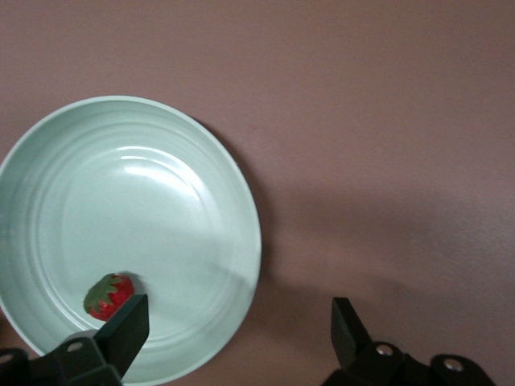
quick one: in the image, would the red strawberry at (106,297) go down or up to get to the pale mint-green glossy plate at (117,185)?
up

which way from the jaws is the pale mint-green glossy plate at (117,185) in the image, right or left?
left

What direction should the gripper shift laterally to get farther from the red strawberry at (106,297)?
right

moving the gripper 10 cm forward: do the fingertips end up short of the pale mint-green glossy plate at (117,185)? (yes/no)
no

